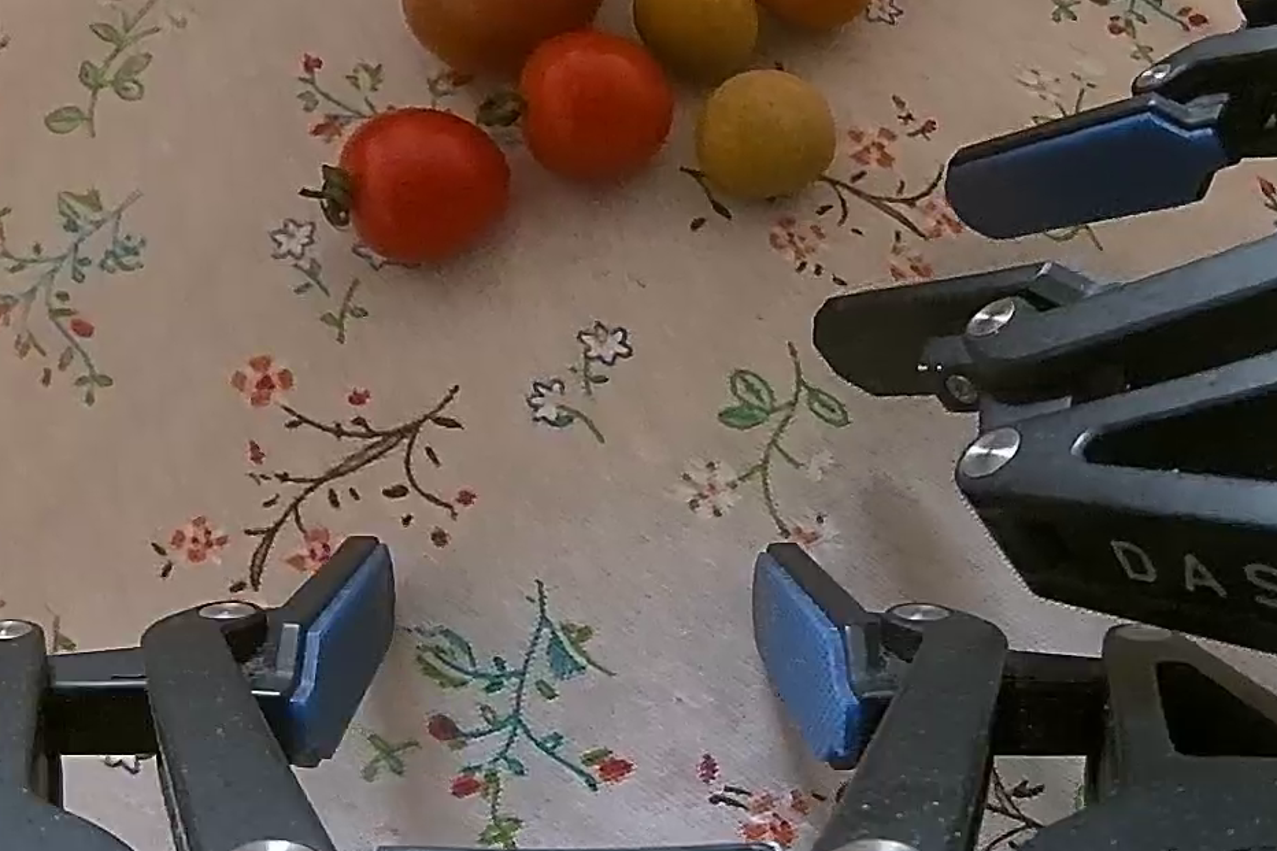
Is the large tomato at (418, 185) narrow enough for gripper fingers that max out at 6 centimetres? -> yes
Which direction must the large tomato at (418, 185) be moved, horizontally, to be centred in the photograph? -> right
